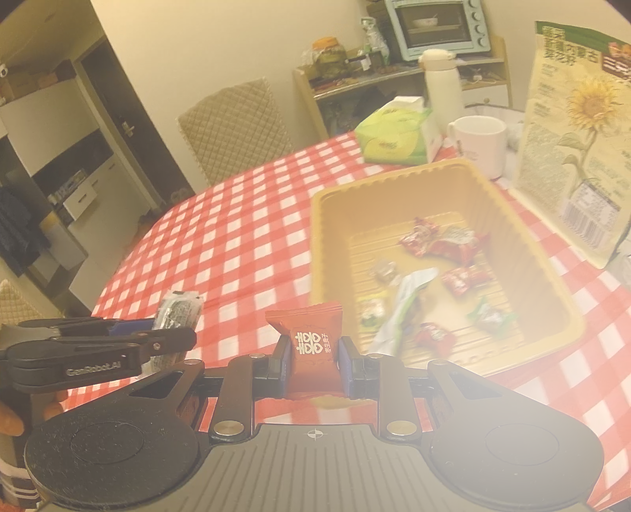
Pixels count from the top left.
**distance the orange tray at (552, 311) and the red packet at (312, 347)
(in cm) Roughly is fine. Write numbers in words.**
Twenty centimetres

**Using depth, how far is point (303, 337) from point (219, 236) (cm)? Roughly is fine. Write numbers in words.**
Forty-five centimetres

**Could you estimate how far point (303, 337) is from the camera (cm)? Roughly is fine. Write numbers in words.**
Twelve centimetres

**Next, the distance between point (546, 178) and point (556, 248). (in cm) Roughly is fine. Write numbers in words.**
Nine centimetres

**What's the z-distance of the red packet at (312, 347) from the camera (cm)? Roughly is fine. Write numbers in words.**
Twelve centimetres

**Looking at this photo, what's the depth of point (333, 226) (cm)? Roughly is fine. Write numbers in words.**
Thirty-seven centimetres

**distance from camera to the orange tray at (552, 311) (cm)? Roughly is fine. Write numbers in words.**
Eighteen centimetres

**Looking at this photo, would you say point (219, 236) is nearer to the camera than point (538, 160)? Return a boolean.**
False

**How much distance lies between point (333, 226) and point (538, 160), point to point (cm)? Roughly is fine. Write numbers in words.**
Twenty-nine centimetres

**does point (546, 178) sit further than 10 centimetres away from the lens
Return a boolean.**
True

